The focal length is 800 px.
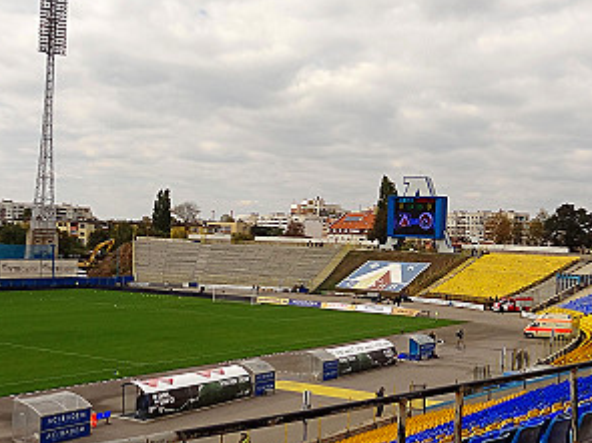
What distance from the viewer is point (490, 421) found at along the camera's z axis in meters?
14.0

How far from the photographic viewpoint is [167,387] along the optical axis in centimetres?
3179

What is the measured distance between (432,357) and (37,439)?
25756 mm

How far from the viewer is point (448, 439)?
10768 millimetres

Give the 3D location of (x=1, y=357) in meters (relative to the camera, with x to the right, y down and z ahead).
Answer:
(-15.53, 7.28, 44.43)

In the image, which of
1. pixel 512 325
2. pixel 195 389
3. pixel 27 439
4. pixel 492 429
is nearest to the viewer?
pixel 492 429

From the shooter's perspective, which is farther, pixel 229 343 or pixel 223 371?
pixel 229 343

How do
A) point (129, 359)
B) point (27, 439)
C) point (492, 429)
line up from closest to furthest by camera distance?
point (492, 429)
point (27, 439)
point (129, 359)

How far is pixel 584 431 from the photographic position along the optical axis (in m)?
11.5

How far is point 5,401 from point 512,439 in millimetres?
27703

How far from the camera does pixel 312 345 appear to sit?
51.2 meters

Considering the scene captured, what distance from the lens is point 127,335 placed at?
5448 centimetres

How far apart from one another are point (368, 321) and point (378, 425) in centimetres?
4301

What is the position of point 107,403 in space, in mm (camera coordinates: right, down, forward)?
(-7627, 7493, 33727)

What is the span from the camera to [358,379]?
3919 cm

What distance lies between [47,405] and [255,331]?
30.9m

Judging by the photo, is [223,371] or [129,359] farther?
[129,359]

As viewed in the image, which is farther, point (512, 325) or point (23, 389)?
point (512, 325)

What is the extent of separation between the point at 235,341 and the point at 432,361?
1364 cm

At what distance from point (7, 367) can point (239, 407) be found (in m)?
14.5

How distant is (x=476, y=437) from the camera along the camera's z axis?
34.4 feet

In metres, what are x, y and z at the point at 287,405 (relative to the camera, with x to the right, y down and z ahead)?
(-0.28, 7.66, 33.33)

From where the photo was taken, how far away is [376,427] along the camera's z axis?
969 inches
